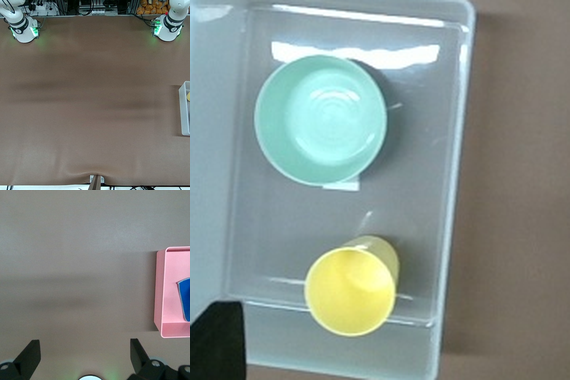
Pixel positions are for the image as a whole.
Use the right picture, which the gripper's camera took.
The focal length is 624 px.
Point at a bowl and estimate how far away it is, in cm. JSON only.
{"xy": [320, 121], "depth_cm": 61.3}
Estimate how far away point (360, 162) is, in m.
0.588
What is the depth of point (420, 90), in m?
0.606
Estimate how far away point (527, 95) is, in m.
0.600
